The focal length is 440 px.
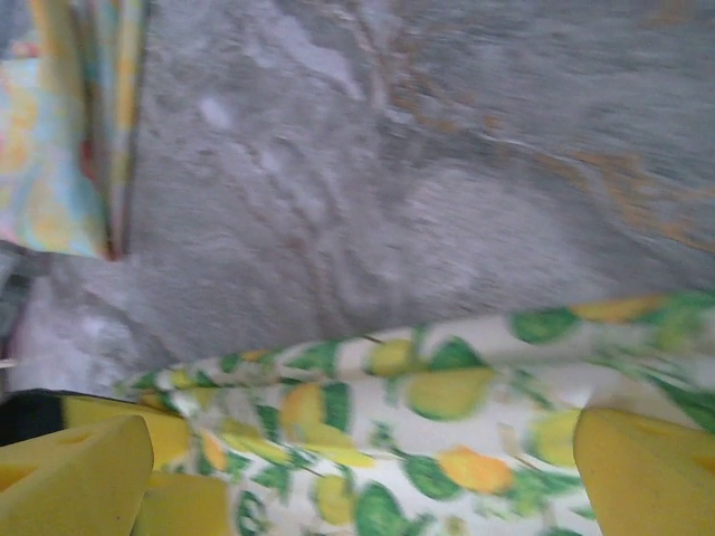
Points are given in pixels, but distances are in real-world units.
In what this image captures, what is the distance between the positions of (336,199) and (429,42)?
65 millimetres

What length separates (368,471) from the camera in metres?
0.138

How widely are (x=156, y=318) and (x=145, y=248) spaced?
0.151ft

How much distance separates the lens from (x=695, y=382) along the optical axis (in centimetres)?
8.4

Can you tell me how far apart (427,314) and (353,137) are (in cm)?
7.4

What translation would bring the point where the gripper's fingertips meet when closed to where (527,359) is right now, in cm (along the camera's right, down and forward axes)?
(4.0, -1.4, 1.2)

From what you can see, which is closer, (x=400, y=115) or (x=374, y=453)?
(x=374, y=453)

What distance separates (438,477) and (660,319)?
7.0 cm

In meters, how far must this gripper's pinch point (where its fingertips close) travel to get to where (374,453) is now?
0.041

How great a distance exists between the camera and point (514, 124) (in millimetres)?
129

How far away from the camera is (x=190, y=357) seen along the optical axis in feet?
0.770

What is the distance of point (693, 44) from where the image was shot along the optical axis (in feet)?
0.337

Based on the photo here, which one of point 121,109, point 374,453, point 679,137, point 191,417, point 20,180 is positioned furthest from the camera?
point 20,180

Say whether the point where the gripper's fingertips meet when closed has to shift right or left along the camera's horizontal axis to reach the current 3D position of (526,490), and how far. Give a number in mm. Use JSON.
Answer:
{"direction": "right", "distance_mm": 40}

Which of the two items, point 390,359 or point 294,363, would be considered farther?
point 294,363

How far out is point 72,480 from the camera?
0.070 m

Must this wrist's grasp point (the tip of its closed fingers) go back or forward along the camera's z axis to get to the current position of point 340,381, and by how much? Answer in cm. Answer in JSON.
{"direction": "forward", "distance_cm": 4.8}

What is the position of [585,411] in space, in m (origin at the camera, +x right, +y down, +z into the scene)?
(0.048, 0.031, 0.092)

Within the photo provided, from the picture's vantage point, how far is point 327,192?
176mm

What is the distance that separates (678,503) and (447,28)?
5.56 inches

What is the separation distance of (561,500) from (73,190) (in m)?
0.304

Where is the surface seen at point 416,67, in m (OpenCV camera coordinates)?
(0.020, -0.070, 0.151)

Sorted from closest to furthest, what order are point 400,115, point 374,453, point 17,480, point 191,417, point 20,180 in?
point 17,480 < point 374,453 < point 400,115 < point 191,417 < point 20,180

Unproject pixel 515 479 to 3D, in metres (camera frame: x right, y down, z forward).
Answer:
(0.039, 0.052, 0.107)

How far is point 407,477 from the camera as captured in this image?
0.422ft

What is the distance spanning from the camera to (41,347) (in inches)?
15.33

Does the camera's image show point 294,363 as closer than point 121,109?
Yes
